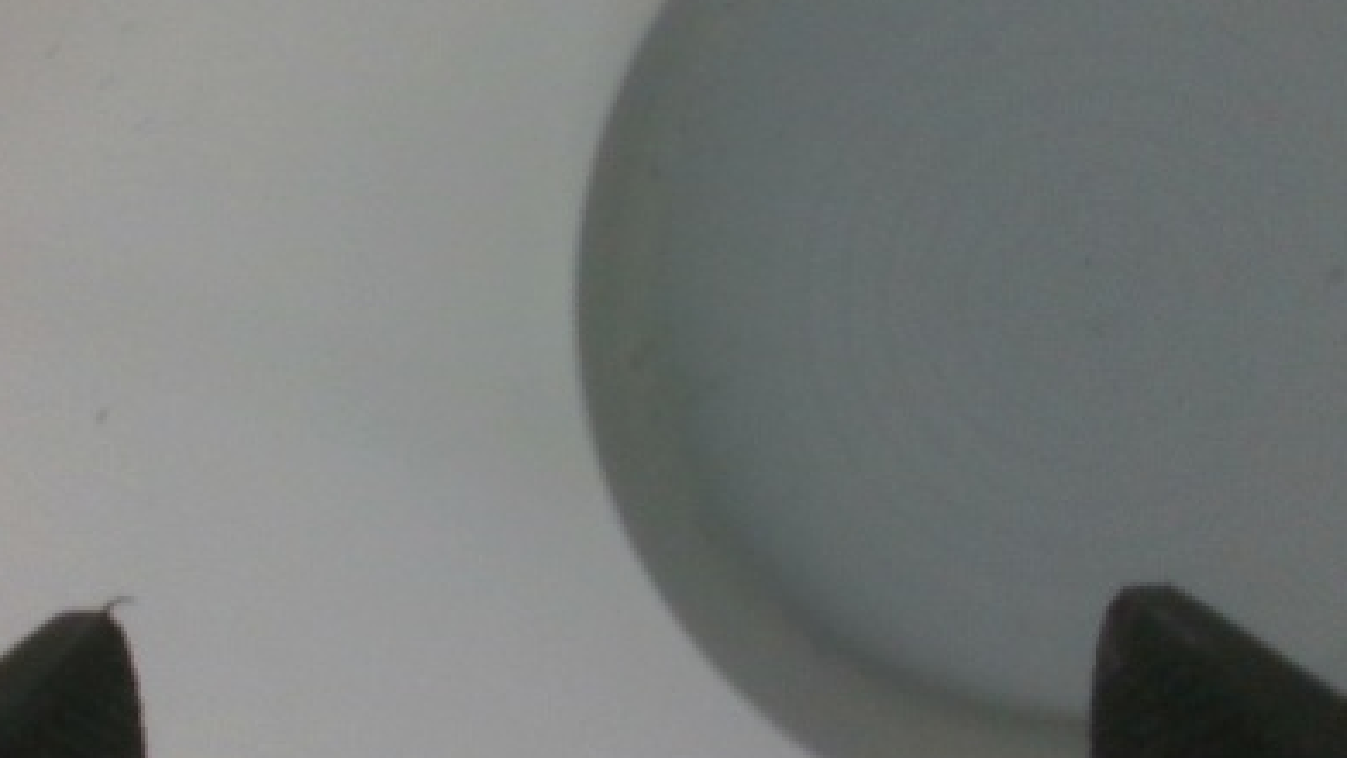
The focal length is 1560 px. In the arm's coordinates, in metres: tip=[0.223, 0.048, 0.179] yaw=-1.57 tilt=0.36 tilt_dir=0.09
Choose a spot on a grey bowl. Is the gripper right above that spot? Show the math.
Grey bowl: pixel (1131, 256)
Going straight down, the gripper lands at: (630, 463)
Error right in the image ≈ 0.087 m
Error up in the image ≈ 0.032 m
Image right, in the arm's axes = (cos(yaw), sin(yaw)) = (cos(-1.57), sin(-1.57)) = (0.001, -1.000)
Image up, in the arm's axes = (-sin(yaw), cos(yaw)) = (1.000, 0.001)
Move = error right * image right + error up * image up = 0.087 * (0.001, -1.000) + 0.032 * (1.000, 0.001) = (0.032, -0.087) m
Goal = tip + move = (0.223, 0.048) + (0.032, -0.087) = (0.255, -0.039) m
Length of the move = sqrt(0.032^2 + (-0.087)^2) = 0.093 m
Lined up (within 0.02 m)? 0.093 >= 0.02, so no
